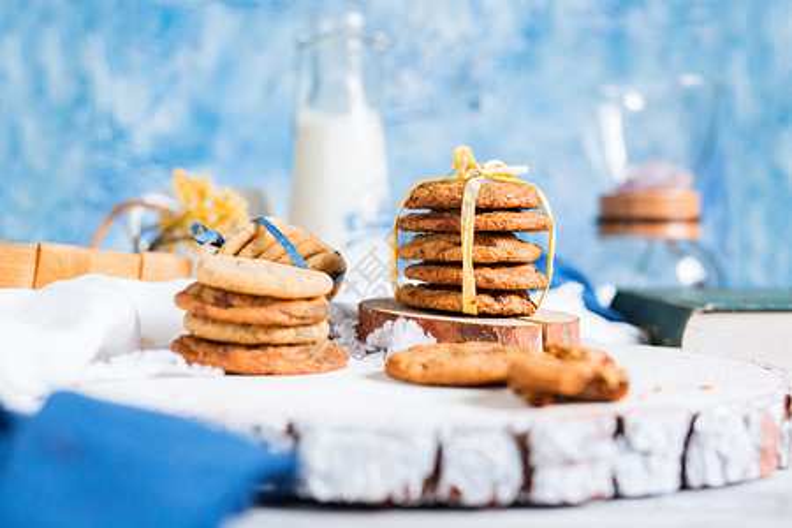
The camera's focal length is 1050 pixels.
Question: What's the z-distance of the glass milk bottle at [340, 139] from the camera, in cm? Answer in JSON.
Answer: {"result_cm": 72.5}

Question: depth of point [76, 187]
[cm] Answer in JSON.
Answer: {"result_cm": 96.9}

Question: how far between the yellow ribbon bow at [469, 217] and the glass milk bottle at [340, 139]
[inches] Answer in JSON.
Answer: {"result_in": 9.0}

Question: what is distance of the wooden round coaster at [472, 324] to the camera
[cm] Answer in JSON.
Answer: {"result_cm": 51.0}

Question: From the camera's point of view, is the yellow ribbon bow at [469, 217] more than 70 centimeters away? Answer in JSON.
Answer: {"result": false}

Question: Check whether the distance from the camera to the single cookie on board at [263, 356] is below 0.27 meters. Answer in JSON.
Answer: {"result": false}

